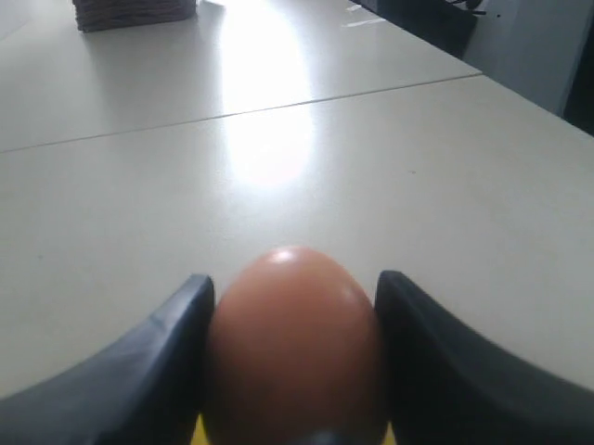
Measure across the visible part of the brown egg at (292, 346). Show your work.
Physical span ≈ 3.7 cm
Opposite edges: (207, 346), (380, 346)
Apparent span = 380 - 207 = 173 px
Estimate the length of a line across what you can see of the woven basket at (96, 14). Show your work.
Physical span ≈ 21.0 cm
Opposite edges: (76, 16), (191, 16)
Apparent span = 191 - 76 = 115 px
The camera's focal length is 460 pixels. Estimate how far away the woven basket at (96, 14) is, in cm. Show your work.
Distance = focal length * physical span / apparent span = 460 * 21.0 / 115 = 84.0 cm
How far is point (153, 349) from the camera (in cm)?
7.8
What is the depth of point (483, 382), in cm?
6.8
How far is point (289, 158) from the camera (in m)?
0.388
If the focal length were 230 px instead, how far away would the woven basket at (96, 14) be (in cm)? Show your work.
Distance = focal length * physical span / apparent span = 230 * 21.0 / 115 = 42.0 cm
